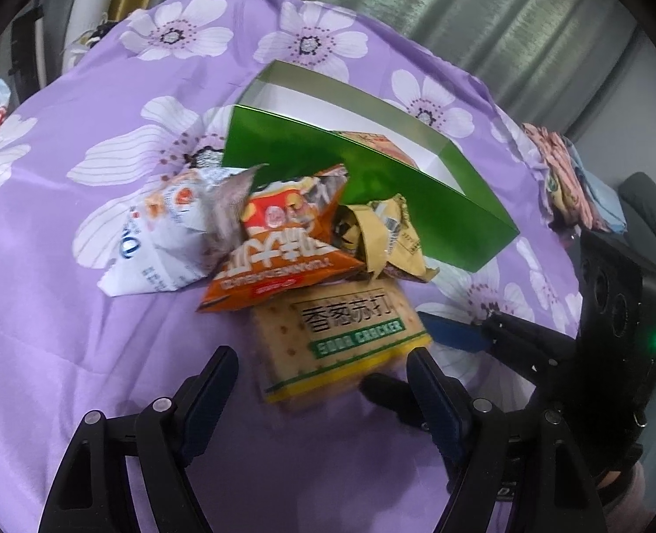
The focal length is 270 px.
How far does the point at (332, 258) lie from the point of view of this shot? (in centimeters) 11.0
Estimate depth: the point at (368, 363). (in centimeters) 12.3
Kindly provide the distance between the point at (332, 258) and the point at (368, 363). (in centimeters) 5.5
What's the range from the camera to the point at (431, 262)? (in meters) 0.237
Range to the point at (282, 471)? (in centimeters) 8.8
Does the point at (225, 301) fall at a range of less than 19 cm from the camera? Yes
